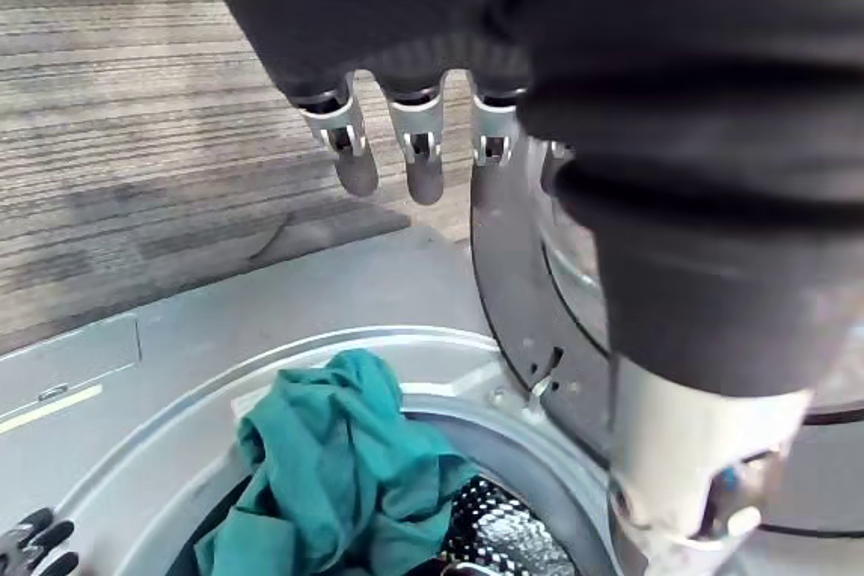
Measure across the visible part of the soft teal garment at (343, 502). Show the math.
Real size ~ 14.2 cm
Opposite edges: (254, 471), (443, 538)
Size in the image = sqrt((443 - 254)**2 + (538 - 471)**2) = 201 px
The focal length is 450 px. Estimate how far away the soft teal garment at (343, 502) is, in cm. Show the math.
Distance = focal length * real size / size in the image = 450 * 14.2 / 201 = 31.8 cm
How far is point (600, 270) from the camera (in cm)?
6.7
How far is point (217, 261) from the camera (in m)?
0.557
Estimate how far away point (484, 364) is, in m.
0.406
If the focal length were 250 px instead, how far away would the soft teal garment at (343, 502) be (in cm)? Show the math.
Distance = focal length * real size / size in the image = 250 * 14.2 / 201 = 17.7 cm
